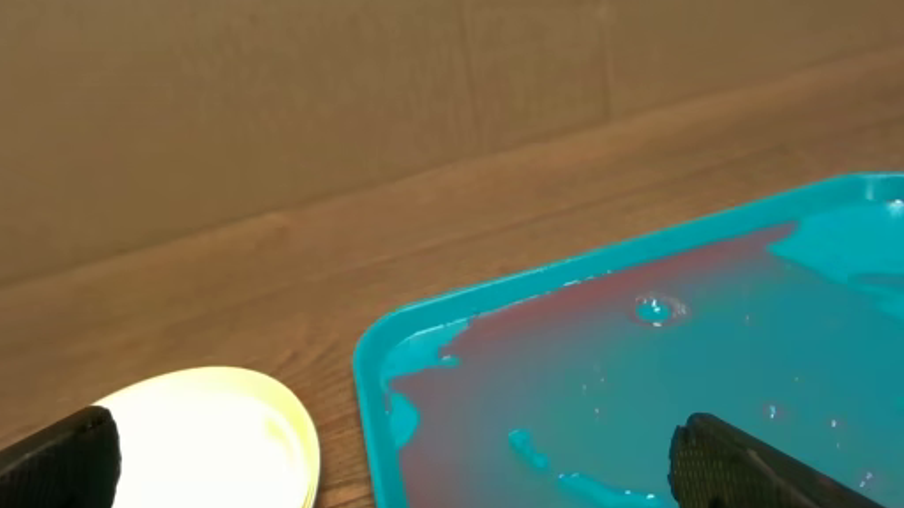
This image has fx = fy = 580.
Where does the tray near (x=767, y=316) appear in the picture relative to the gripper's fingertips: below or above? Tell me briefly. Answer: In the picture, the tray near (x=767, y=316) is above the gripper's fingertips.
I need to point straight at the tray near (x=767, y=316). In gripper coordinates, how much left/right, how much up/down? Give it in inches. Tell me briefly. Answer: Shift 8.3 inches to the right and 4.4 inches down.
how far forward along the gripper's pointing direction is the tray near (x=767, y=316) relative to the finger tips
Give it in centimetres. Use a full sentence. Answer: Ignoring sideways offset, the tray near (x=767, y=316) is ahead of the fingertips along the tool axis by 20.1 centimetres.
